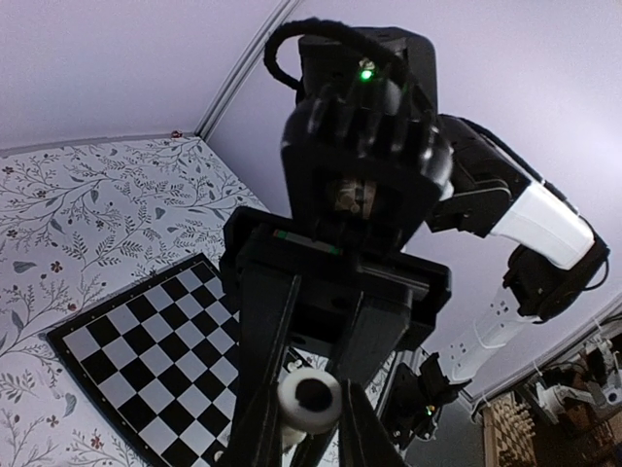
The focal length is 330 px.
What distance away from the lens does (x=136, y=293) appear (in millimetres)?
380

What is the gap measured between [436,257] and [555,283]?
0.39 meters

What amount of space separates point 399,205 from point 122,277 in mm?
430

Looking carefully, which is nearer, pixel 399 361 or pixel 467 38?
pixel 467 38

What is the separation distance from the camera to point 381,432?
6.5 centimetres

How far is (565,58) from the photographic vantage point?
46.7 cm

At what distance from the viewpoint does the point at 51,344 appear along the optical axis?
26.4cm

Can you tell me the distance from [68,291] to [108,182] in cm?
22.9

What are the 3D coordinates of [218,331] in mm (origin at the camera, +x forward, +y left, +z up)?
(425, 122, -138)

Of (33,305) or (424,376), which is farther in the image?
(424,376)

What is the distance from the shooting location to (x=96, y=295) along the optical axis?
35.3 cm

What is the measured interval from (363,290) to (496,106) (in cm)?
62.2

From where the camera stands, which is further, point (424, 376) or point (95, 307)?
point (424, 376)

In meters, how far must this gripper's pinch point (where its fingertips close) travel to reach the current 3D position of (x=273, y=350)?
0.02

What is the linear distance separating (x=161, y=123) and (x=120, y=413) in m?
0.63

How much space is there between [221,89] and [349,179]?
81.0 centimetres

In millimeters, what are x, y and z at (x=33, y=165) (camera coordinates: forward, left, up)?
(394, 435, 100)

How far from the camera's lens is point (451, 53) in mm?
566

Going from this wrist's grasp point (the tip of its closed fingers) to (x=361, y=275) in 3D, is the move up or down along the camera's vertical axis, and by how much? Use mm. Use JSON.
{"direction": "up", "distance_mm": 34}

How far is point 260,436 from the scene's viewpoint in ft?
0.21

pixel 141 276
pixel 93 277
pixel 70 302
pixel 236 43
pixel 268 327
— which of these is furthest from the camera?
pixel 236 43

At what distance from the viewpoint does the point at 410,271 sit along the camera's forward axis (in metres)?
0.13

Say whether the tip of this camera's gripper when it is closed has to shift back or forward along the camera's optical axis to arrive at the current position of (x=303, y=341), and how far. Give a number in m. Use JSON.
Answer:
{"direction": "forward", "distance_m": 0.061}

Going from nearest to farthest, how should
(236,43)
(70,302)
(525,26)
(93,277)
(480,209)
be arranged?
(480,209) < (70,302) < (93,277) < (525,26) < (236,43)

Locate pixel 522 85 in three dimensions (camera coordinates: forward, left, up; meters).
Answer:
(0.523, -0.426, 0.286)

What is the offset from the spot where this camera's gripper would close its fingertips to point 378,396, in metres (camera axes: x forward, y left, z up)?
(0.454, -0.128, -0.255)

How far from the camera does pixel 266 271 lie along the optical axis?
12.0 cm
